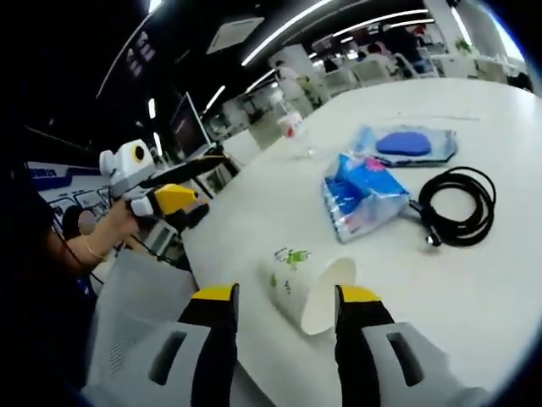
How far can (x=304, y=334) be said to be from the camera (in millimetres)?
141

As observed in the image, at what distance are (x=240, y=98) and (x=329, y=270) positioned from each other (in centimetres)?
578.7

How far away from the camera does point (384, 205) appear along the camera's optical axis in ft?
0.566

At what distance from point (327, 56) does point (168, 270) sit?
150.36 inches

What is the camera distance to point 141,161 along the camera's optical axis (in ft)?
0.637

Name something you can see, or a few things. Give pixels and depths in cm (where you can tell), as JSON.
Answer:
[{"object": "paper cup", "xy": [307, 287], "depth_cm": 11.5}, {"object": "blue tissue pack", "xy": [363, 197], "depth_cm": 18.6}, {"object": "coiled black cable", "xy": [457, 206]}, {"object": "water bottle", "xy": [288, 124]}, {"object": "white worktop", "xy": [475, 288]}]

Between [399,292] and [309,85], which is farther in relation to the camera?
[309,85]

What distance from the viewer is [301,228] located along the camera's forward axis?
0.261 metres

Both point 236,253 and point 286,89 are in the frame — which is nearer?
point 236,253

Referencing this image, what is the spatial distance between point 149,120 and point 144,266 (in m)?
4.842

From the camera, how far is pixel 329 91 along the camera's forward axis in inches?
101.37

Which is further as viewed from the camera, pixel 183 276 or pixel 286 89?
pixel 286 89

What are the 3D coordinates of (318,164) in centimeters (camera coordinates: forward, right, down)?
(38.0, 7.8, -9.2)

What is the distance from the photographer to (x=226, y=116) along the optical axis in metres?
4.865

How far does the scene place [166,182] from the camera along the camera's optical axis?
23.8cm

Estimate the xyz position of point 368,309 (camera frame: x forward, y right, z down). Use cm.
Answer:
(7.2, 4.4, 5.2)

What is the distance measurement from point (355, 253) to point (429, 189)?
0.416ft

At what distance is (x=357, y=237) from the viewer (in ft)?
0.642
